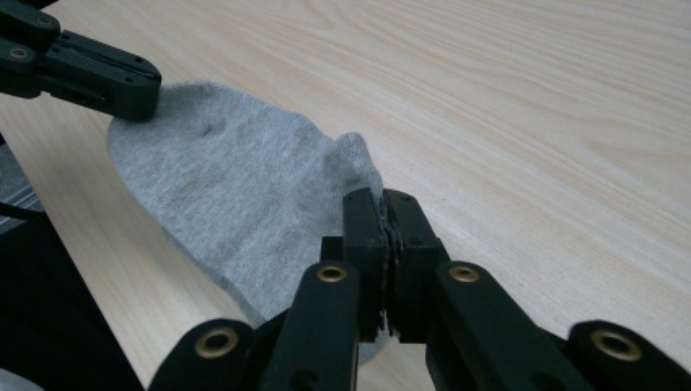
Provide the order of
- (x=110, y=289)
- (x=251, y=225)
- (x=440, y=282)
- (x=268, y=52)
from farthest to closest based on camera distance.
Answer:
(x=268, y=52)
(x=110, y=289)
(x=251, y=225)
(x=440, y=282)

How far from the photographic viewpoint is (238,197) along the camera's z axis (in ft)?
0.50

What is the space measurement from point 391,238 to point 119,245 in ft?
0.60

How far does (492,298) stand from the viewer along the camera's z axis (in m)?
0.06

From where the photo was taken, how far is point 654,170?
7.15 inches

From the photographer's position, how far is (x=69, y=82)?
147 mm

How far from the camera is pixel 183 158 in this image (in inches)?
6.42

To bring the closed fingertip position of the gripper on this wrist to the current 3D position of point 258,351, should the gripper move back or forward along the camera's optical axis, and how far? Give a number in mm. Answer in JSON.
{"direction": "back", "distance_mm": 54}

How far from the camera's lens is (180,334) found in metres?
0.17

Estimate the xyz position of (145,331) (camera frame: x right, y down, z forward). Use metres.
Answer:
(-0.098, 0.067, 0.173)

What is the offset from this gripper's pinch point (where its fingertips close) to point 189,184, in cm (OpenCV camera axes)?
(-7.8, -1.1, 4.5)

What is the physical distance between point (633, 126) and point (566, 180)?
0.06 m

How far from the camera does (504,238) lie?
0.17 metres

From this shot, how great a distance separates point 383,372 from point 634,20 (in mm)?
284

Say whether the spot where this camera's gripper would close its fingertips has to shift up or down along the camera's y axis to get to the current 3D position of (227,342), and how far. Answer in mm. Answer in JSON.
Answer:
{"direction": "down", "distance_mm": 18}

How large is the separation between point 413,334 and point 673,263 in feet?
0.50

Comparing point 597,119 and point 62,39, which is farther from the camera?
point 597,119

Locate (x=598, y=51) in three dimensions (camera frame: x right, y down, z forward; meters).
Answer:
(0.168, -0.095, 0.232)

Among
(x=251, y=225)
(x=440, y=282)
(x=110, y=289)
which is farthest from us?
(x=110, y=289)

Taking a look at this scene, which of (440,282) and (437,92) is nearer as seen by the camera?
(440,282)

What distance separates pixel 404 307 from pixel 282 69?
23.2cm

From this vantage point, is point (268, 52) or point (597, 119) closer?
point (597, 119)

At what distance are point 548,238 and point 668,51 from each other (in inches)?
6.46

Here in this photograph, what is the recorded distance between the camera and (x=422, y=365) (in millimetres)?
148

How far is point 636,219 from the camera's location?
0.17m

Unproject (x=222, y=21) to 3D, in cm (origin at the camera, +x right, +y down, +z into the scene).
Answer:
(-10.9, -15.4, 31.4)

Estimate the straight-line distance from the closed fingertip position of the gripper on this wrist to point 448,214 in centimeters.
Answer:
8.5
